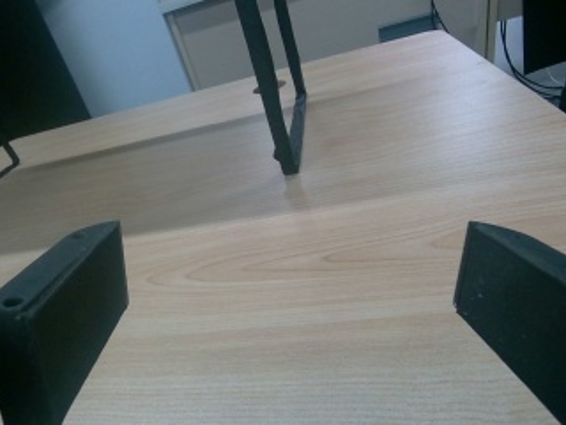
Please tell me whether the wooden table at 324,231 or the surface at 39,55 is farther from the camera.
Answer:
the surface at 39,55
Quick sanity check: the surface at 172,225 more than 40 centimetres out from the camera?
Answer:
no
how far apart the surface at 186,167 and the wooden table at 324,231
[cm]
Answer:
18.9 centimetres
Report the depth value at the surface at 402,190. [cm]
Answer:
22.9 centimetres
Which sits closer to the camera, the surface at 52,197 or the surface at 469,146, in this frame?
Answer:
the surface at 469,146
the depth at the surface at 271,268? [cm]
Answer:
19.8 centimetres
